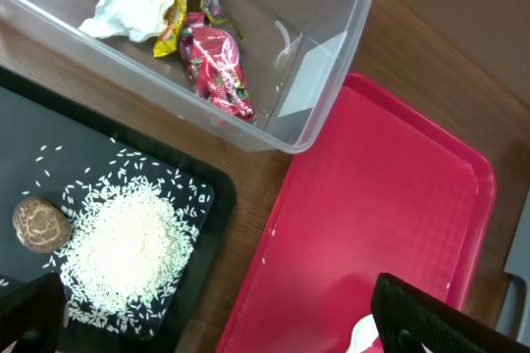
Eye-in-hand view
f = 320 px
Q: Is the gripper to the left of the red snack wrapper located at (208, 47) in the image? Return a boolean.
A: False
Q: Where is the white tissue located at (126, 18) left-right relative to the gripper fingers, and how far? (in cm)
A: Left: 9 cm.
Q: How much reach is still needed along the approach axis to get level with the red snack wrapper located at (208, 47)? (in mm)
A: About 249 mm.
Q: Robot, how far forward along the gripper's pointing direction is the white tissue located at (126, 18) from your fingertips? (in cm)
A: About 25 cm.
